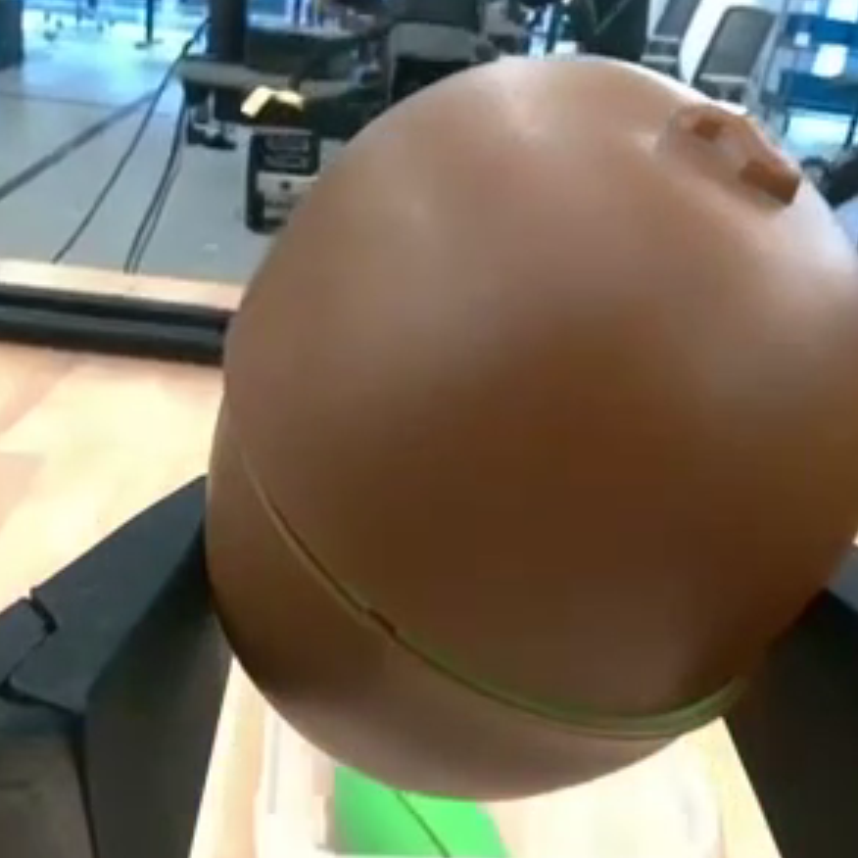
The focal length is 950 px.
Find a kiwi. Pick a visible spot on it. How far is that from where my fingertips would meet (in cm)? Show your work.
Where the fingertips would meet: pixel (478, 531), depth ≈ 11.0 cm
Kiwi: pixel (559, 415), depth ≈ 6.6 cm
Ahead = object depth - fingertip depth = 6.6 - 11.0 = -4.4 cm
Right of the fingertips ≈ 0.2 cm
Down from the fingertips ≈ -1.6 cm
Total distance = sqrt(ahead^2 + right^2 + down^2) = sqrt((-4.4)^2 + 0.2^2 + (-1.6)^2) = 4.7 cm
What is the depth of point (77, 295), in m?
0.77
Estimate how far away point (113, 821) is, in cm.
6.7
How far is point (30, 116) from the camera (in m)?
5.11
